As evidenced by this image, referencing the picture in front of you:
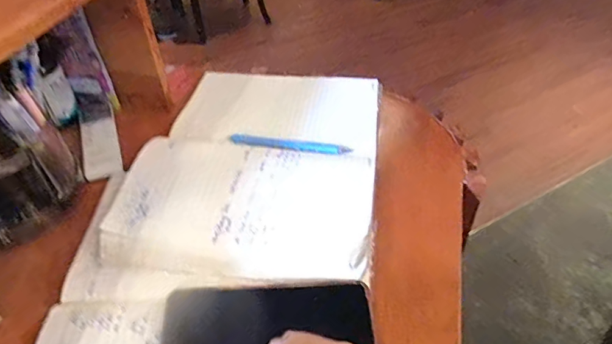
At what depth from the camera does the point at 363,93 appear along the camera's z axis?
624 millimetres

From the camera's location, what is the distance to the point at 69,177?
1.563 ft

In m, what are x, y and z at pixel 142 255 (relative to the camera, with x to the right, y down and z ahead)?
(-0.151, 0.078, 0.418)

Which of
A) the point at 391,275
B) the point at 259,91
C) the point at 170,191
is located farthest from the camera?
the point at 259,91

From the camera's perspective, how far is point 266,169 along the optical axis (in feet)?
1.573

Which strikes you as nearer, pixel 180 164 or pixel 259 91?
pixel 180 164

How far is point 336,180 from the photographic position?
47.3 cm

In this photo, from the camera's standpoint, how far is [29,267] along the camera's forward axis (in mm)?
434

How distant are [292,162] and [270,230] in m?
0.092

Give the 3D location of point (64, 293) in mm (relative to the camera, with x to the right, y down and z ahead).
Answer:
(-211, 106, 395)

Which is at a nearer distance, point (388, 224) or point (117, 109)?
point (388, 224)

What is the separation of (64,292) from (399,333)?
0.289 m

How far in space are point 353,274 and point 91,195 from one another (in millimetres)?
303

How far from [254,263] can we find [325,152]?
0.540 ft

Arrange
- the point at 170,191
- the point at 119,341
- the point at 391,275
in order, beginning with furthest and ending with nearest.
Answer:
the point at 170,191 > the point at 391,275 > the point at 119,341

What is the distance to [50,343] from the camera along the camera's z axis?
0.362 m

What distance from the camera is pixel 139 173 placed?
46.9 centimetres

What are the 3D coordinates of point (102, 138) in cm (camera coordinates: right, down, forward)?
(-25.1, -4.2, 55.6)

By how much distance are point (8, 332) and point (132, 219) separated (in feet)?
0.441

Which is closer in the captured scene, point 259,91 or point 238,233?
point 238,233

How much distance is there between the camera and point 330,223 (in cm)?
42.7

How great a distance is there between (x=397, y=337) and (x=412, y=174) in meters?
0.209

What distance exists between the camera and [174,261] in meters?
0.411
